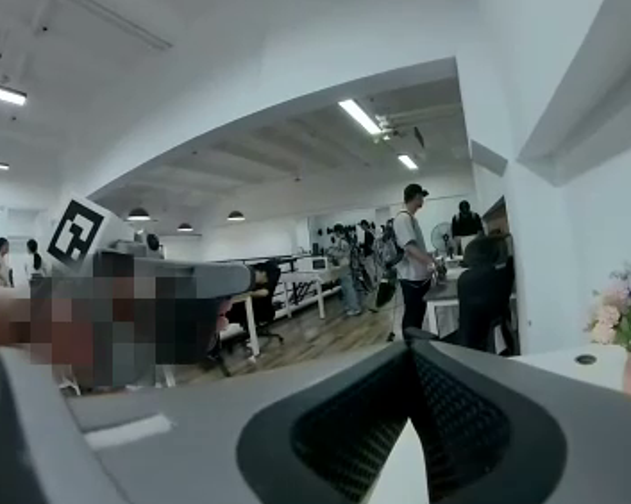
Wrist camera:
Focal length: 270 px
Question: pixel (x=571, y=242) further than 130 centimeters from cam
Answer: no

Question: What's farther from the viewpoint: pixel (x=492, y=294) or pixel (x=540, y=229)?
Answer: pixel (x=492, y=294)

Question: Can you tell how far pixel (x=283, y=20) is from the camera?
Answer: ~172 centimeters

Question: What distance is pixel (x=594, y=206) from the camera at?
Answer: ~50 centimeters

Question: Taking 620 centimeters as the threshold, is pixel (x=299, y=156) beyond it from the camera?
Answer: no

